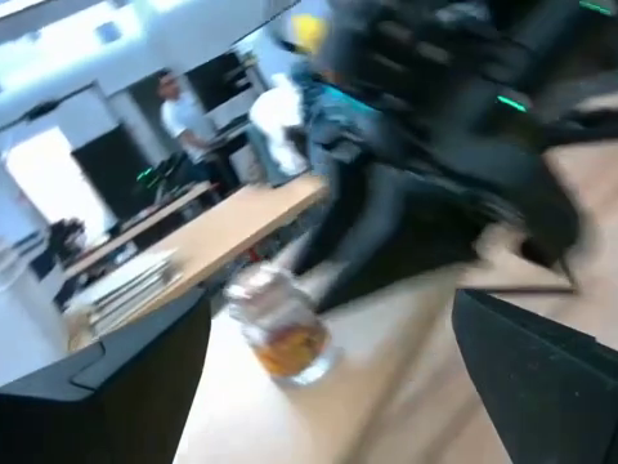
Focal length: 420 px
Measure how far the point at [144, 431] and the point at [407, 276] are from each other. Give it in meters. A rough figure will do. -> Around 0.15 m.
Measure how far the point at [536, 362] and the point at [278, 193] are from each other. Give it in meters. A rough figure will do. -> Around 1.61 m.
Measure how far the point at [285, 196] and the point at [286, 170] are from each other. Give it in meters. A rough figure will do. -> Around 0.12 m.
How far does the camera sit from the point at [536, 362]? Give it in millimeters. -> It's 79 mm away.
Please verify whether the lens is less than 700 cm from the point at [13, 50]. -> yes
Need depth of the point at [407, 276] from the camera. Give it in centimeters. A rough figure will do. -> That's 20 cm.
